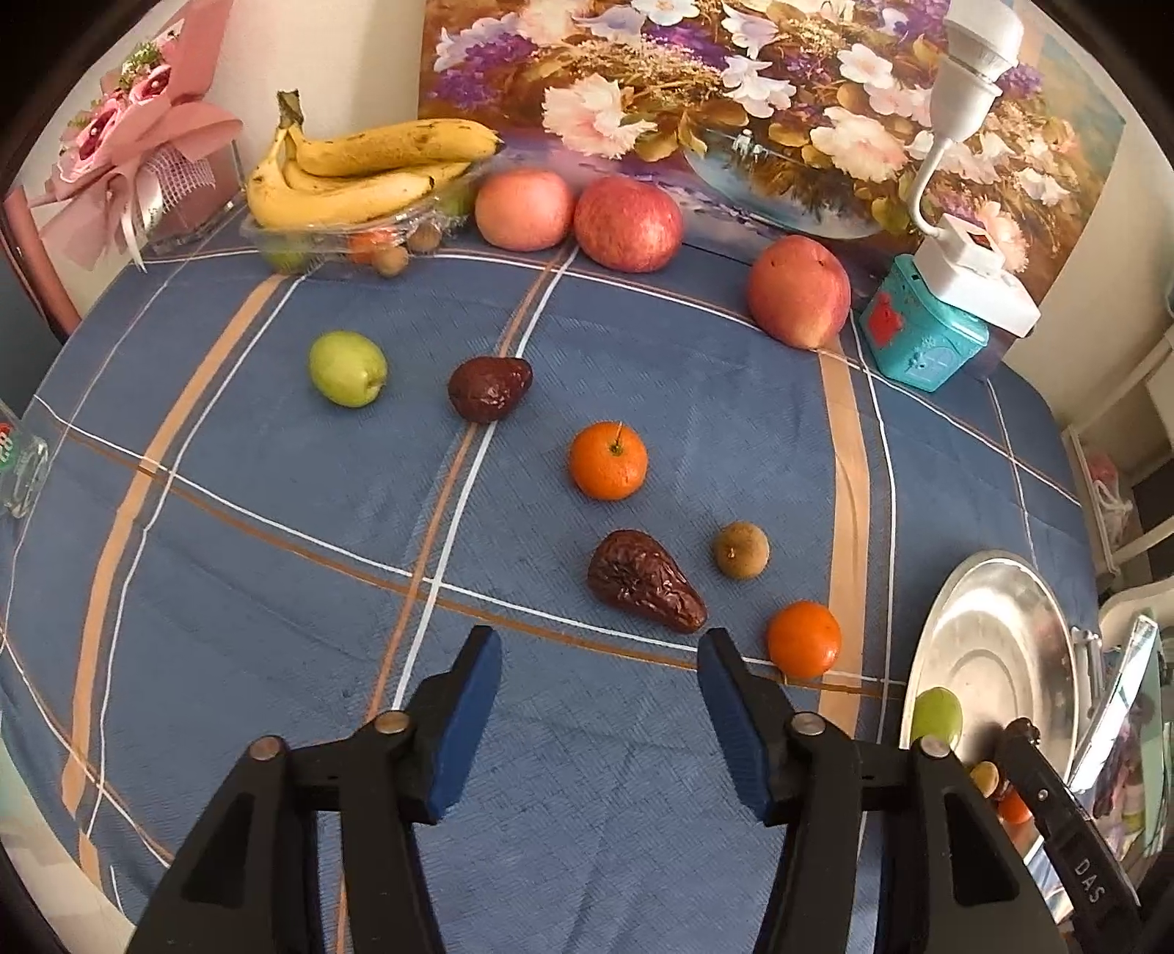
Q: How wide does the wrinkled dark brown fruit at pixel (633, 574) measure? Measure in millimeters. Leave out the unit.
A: 29
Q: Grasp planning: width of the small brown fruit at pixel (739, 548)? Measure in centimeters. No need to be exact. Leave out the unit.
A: 3
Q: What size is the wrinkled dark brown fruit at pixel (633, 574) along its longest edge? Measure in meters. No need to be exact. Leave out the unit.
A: 0.05
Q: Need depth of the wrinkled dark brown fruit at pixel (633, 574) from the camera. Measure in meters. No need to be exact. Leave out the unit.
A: 0.18
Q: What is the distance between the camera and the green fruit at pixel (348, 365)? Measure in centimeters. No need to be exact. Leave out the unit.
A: 20
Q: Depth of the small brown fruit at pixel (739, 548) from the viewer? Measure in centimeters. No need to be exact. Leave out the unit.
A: 20
